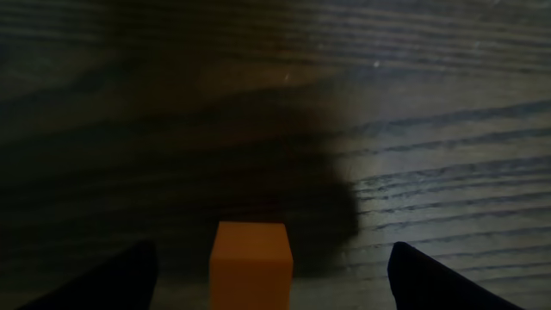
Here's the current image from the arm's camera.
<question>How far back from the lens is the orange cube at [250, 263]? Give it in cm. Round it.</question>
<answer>Approx. 8 cm</answer>
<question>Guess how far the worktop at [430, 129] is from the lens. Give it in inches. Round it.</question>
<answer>Approx. 4 in</answer>
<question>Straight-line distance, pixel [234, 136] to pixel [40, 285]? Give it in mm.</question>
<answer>Approx. 95 mm</answer>
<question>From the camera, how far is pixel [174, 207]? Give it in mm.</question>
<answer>Approx. 104 mm</answer>
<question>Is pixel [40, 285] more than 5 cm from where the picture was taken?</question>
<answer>Yes</answer>
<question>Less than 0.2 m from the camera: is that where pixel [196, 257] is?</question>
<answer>Yes</answer>
